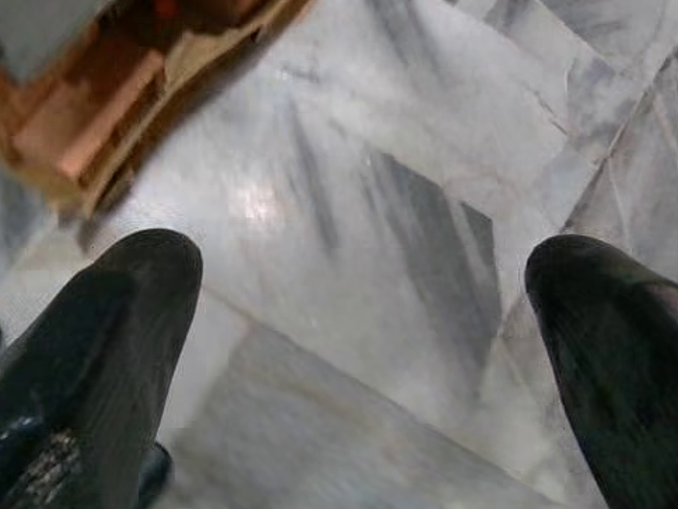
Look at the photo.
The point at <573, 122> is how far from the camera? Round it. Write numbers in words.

Ninety-four centimetres

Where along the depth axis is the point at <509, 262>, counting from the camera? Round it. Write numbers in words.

Eighty-five centimetres

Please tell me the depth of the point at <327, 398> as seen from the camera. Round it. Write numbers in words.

Seventy-five centimetres

